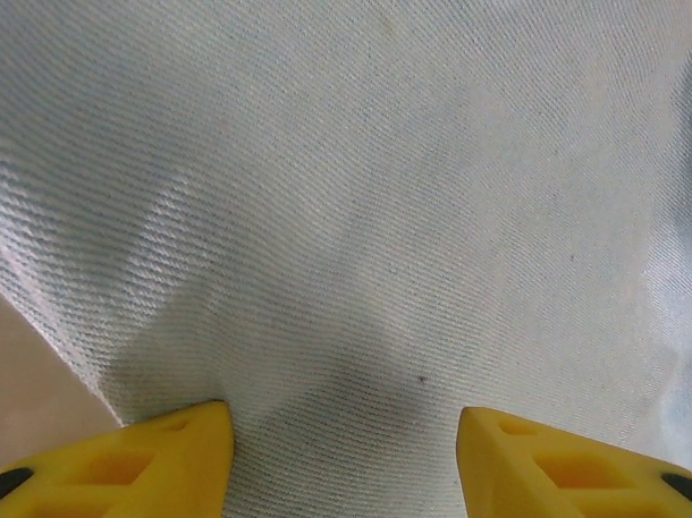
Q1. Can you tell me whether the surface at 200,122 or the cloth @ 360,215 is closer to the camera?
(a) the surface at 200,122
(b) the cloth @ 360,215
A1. a

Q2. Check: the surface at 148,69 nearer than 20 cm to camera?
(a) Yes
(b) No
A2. a

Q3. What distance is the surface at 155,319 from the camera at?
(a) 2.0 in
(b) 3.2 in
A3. b

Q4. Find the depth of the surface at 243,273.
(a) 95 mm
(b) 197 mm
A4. a

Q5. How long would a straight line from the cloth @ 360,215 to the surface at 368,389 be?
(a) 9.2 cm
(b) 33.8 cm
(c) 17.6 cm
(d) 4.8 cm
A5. d

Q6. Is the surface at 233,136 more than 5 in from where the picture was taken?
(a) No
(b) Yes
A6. a

